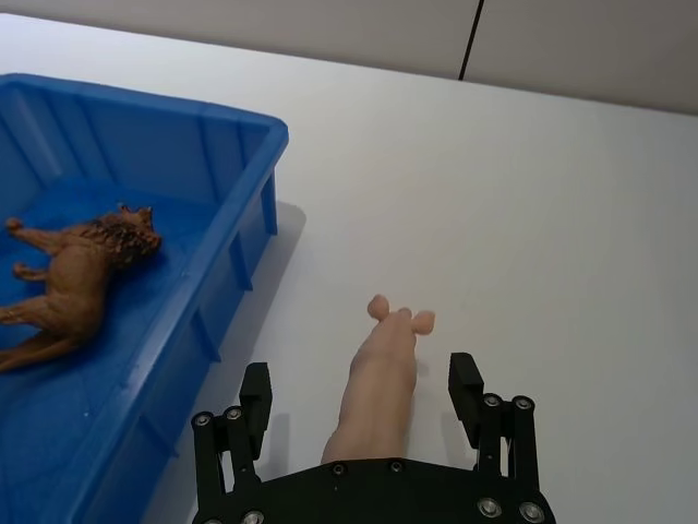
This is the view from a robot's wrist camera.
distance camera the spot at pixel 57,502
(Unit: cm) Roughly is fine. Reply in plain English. The depth is 12 cm.
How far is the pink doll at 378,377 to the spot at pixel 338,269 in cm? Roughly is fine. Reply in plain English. My estimate is 11 cm.
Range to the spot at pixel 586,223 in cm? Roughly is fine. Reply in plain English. Close to 32 cm.
